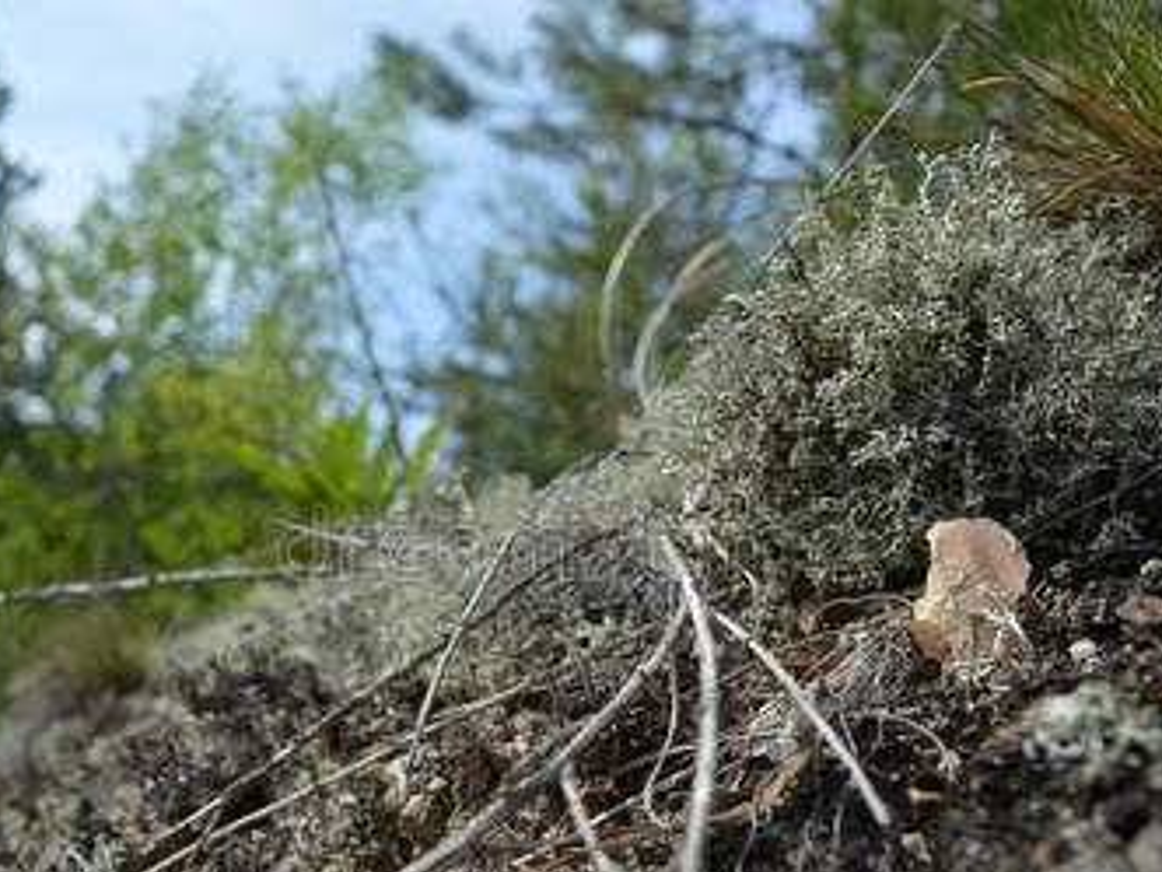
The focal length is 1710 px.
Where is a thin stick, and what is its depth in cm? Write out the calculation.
Location: (376, 688)
Edges: (166, 835), (614, 530)
Span in the image = √((614 − 166)² + (835 − 530)²) = 542 px
Real span ≈ 13.0 cm
Depth = focal length × real span / span in the image = 1710 × 13.0 / 542 = 41.0 cm
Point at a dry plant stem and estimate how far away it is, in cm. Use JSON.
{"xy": [152, 583], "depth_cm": 63.9}
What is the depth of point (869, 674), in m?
0.406
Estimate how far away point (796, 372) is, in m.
0.455
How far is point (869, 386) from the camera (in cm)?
44.1
